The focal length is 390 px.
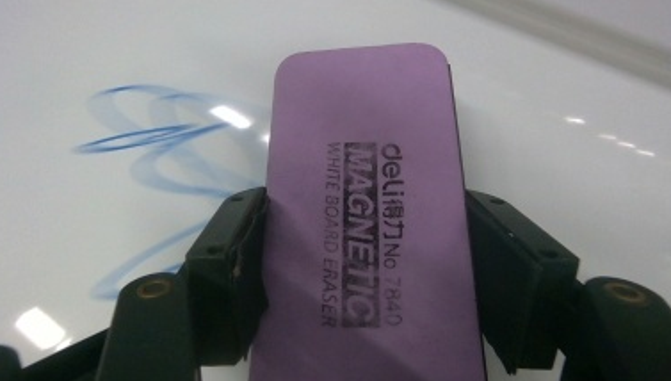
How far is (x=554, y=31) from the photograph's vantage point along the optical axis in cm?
15.6

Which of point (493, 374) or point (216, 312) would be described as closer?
point (216, 312)

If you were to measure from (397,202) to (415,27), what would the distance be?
0.336 ft

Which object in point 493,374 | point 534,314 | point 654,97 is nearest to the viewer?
point 534,314

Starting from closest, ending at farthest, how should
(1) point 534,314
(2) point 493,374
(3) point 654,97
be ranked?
(1) point 534,314, (2) point 493,374, (3) point 654,97

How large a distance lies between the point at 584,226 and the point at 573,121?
0.040 metres

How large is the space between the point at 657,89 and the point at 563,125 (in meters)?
0.040

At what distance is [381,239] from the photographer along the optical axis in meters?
0.082

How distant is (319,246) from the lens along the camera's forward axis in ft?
0.272

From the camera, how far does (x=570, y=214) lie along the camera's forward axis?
128 mm

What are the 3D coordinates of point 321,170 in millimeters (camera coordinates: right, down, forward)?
(-3, -5, 88)

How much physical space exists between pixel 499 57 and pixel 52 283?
177mm

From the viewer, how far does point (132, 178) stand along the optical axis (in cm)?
13.4

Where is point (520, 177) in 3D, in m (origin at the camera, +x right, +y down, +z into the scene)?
(0.063, -0.004, 0.133)

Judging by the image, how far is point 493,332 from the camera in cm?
7.7

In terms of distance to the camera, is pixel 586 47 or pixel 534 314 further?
pixel 586 47

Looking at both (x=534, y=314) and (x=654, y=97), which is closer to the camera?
(x=534, y=314)

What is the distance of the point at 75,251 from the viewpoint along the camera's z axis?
0.124 metres

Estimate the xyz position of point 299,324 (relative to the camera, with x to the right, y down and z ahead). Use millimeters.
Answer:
(-7, 28, 79)

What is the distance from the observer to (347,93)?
93mm

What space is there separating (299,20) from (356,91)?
3.32 inches

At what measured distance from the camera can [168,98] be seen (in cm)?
14.7

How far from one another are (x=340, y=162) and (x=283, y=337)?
0.040 meters
